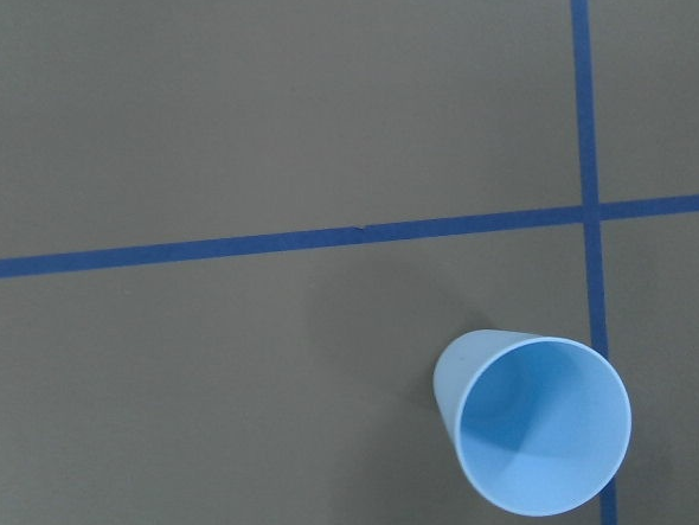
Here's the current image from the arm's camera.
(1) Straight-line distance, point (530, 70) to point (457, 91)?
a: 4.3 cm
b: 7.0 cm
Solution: a: 4.3 cm
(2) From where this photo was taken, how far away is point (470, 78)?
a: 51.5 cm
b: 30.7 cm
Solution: b: 30.7 cm
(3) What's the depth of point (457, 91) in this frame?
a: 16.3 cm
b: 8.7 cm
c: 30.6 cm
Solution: c: 30.6 cm
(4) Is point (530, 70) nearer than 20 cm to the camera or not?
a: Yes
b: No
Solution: b: No
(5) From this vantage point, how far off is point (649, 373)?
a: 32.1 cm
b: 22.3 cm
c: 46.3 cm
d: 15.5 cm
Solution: a: 32.1 cm
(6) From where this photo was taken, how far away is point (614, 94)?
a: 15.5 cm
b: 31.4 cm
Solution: b: 31.4 cm
